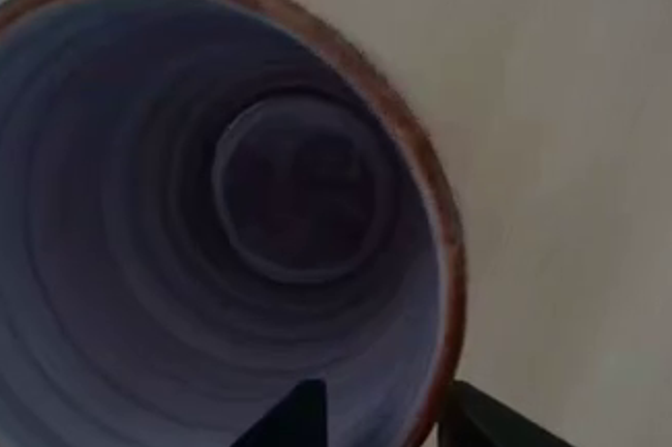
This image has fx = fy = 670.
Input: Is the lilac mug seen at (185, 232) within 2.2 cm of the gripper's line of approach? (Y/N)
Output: N
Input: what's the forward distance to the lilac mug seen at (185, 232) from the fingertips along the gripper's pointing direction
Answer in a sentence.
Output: The remaining forward travel before the fingers are even with the lilac mug seen at (185, 232) is 56 mm.
